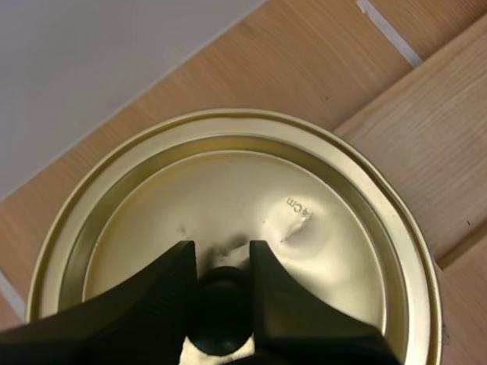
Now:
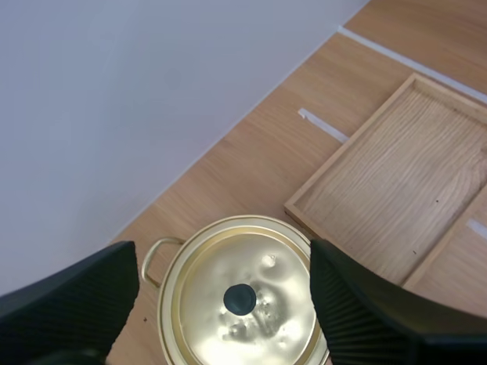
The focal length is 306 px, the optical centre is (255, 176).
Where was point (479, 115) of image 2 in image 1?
out of view
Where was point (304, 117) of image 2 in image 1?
[364, 11]
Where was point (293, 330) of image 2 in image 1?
hidden
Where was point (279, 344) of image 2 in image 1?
hidden
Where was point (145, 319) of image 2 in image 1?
hidden
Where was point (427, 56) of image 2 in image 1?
out of view
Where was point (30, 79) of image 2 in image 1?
out of view
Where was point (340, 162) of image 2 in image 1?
[405, 91]
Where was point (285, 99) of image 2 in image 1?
out of view
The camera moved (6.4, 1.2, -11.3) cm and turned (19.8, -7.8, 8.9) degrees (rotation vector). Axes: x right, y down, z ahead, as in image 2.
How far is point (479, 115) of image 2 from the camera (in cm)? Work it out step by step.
Match in image 1: out of view, so can't triangulate
Estimated depth ≈ 37.8 cm
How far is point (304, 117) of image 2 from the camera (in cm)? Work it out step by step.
Match in image 1: (364, 11)
Lens distortion: small
Corrected for the turn = (364, 11) rotated by (-19.8, 7.8, -8.9) degrees = (379, 109)
Disparity in x = 379 - 304 = 75 px
Pixels from centre = 379 - 255 = 124 px
Depth = (focal length · move right - pixels from centre · move ahead) / disparity = (306 · 6.4 - 124 · (-11.3)) / 75 = (1958.4 - (-1401.2)) / 75 = 3359.6 / 75 = 44.8 cm
